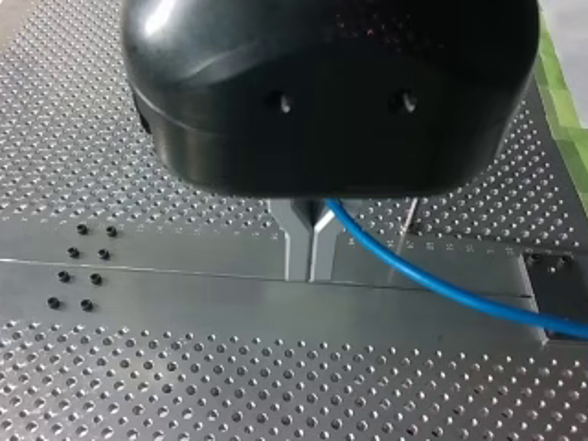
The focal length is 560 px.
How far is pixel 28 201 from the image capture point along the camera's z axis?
0.588 m

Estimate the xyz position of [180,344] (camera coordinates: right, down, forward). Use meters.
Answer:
(-0.099, 0.109, 0.484)

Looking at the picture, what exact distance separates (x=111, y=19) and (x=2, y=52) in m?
0.165

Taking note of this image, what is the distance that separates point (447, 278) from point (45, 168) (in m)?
0.453

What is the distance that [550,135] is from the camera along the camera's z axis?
71.1 centimetres

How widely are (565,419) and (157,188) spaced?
0.447m

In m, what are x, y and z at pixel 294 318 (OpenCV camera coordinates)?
(0.001, 0.090, 0.509)

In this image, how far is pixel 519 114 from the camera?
0.735 metres

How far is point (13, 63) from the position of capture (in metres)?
0.758

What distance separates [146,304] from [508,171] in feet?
1.422

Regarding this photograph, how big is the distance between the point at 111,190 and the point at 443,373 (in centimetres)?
38.8

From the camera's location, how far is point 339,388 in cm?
46.6

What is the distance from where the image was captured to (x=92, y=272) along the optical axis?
0.531m

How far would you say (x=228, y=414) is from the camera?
444 millimetres

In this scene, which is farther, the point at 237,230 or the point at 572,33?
the point at 572,33

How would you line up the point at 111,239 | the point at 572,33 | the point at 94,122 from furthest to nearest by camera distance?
the point at 572,33
the point at 94,122
the point at 111,239

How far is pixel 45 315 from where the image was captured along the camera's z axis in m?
0.496

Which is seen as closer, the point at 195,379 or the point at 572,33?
the point at 195,379

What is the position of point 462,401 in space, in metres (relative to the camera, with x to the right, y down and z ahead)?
(0.139, 0.150, 0.465)

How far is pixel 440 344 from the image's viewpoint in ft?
1.643

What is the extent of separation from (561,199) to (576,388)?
23.5cm

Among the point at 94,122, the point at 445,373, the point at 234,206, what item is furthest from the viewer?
the point at 94,122

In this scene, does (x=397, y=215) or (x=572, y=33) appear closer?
(x=397, y=215)
